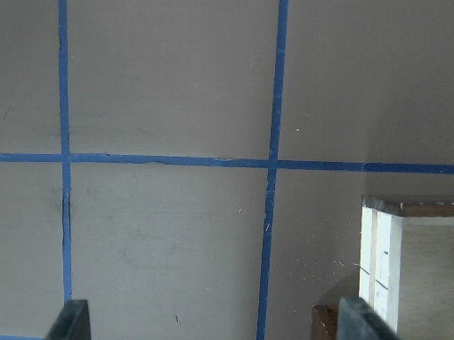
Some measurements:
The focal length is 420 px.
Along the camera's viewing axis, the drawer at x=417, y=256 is 34.8cm out.
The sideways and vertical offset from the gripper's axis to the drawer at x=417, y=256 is 18.0cm to the right and 4.6cm down.
